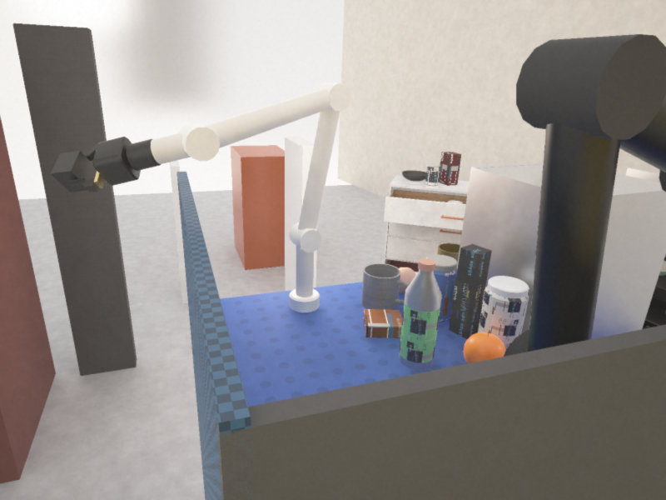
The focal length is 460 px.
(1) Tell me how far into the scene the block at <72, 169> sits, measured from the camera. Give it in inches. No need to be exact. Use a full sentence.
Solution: The distance between the camera and the block at <72, 169> comes out to 29 in.
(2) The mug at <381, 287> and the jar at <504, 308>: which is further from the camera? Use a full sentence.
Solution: Between the jar at <504, 308> and the mug at <381, 287>, the one that lies farther from the camera is the mug.
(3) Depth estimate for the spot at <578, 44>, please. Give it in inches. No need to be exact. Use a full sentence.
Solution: Relative to the camera, the spot at <578, 44> sits at a depth of 17 in.
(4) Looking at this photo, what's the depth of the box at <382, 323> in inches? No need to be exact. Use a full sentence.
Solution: The distance from the camera to the box at <382, 323> is 38 in.
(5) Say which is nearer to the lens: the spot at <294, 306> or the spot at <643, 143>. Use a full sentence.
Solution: Out of the spot at <294, 306> and the spot at <643, 143>, closest to the camera is the spot at <643, 143>.
